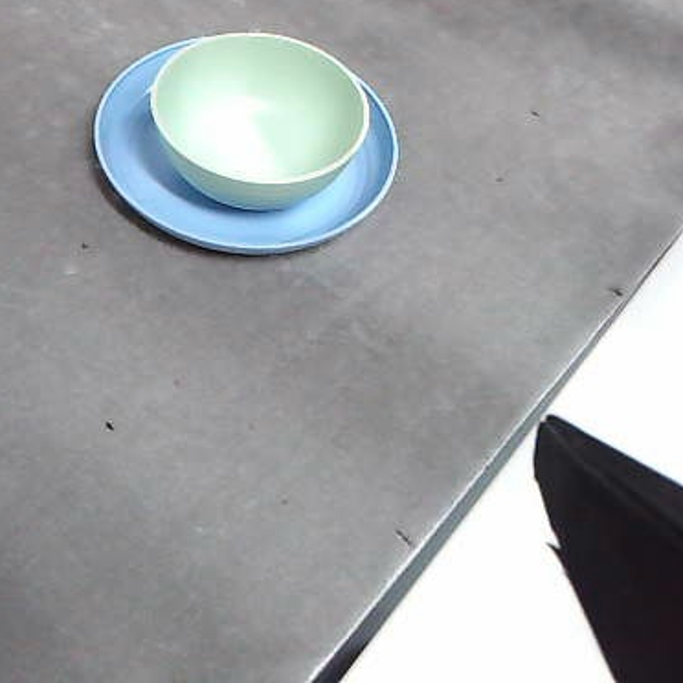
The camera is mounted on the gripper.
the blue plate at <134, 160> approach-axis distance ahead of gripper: 0.42 m.
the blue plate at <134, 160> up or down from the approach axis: Down.
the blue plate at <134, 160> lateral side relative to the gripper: Left.
